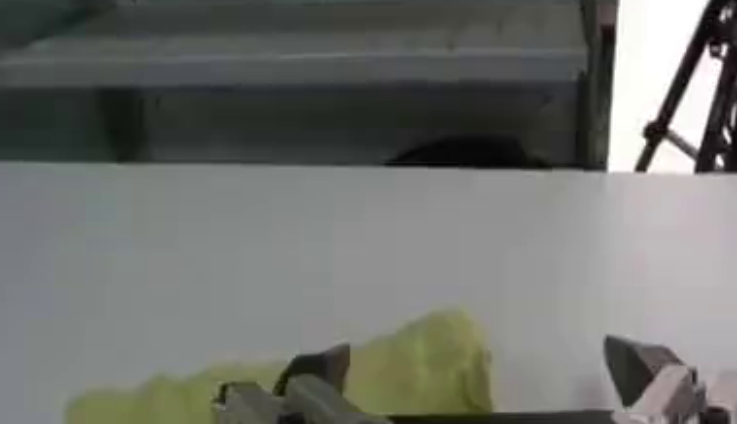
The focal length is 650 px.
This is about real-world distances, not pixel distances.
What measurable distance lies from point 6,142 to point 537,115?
0.88m

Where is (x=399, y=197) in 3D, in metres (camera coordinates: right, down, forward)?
(0.018, -0.008, 0.358)

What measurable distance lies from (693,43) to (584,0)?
192mm

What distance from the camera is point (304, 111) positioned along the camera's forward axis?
1.29 metres

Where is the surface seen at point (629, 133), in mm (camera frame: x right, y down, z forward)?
(509, -155, 1203)

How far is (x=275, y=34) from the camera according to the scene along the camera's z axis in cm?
101.4

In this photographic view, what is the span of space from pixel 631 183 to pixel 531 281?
4.34 inches

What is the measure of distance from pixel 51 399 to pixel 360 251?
136 mm

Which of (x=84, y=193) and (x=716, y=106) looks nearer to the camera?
(x=84, y=193)

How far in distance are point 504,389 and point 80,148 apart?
1.20 meters

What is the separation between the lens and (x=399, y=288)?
282mm

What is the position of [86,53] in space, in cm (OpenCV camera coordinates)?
(-41.4, -23.6, 103.4)

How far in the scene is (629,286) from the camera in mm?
259

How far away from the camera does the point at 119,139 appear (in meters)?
1.36

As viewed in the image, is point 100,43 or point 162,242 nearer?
point 162,242

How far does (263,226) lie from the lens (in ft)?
1.14

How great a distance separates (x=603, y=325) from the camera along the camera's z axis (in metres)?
0.24

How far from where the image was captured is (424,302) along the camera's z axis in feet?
0.89

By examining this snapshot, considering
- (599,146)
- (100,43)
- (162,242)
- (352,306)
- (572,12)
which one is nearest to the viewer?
(352,306)

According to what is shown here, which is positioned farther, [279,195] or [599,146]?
[599,146]

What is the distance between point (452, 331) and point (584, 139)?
100.9cm

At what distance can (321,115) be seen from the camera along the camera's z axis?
1.28 meters

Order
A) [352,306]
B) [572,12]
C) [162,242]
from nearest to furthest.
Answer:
[352,306] < [162,242] < [572,12]
